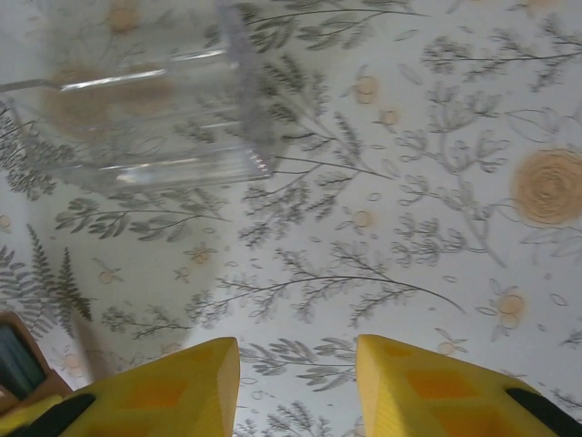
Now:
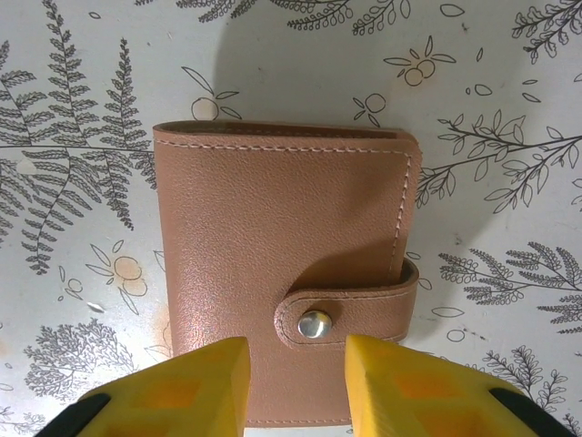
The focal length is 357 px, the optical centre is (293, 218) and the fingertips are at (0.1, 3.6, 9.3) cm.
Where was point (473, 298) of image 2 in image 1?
[259, 371]
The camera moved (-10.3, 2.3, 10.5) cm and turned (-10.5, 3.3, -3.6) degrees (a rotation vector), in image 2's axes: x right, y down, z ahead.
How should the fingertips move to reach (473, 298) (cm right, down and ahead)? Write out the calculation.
In image 1: (259, 371)
Lens distortion: small
Corrected for the turn = (259, 371) rotated by (10.5, -3.3, 3.6) degrees = (234, 296)
Shift in x = 234 - 473 = -239 px
Pixels from centre = 234 - 293 = -59 px
Depth = (focal length * move right - pixels from centre * move ahead) / shift = (357 * (-10.3) - (-59) * 10.5) / (-239) = (-3677.1 - (-619.5)) / (-239) = -3057.6 / (-239) = 12.8 cm
Right of the camera = (x - centre x) * depth / focal length = (473 - 293) * 12.8 / 357 = 6.5 cm
Down from the camera = (y - centre y) * depth / focal length = (298 - 218) * 12.8 / 357 = 2.9 cm
From the fingertips = (right, down, depth) - fingertips = (6.5, 2.9, 12.8) - (0.1, 3.6, 9.3) = (6.4, -0.7, 3.5) cm
Would the fingertips close on that exact spot? no
